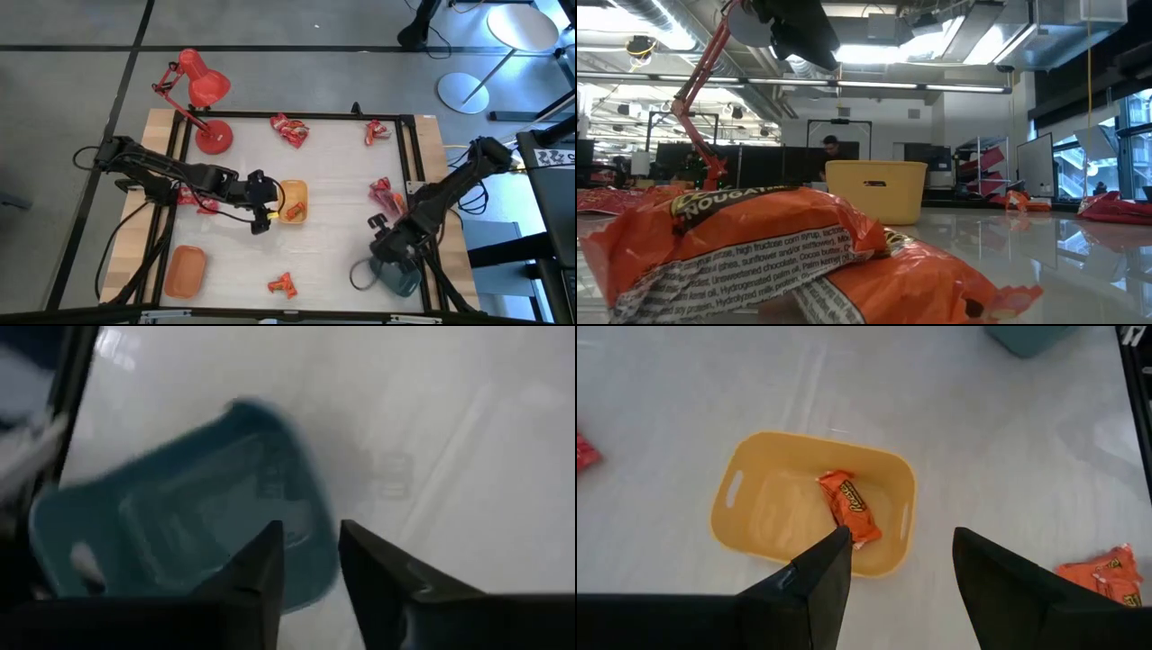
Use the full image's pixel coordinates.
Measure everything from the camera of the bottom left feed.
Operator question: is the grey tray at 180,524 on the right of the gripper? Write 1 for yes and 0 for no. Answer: 0
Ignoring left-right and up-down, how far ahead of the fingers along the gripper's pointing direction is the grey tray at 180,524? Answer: 3.6 in
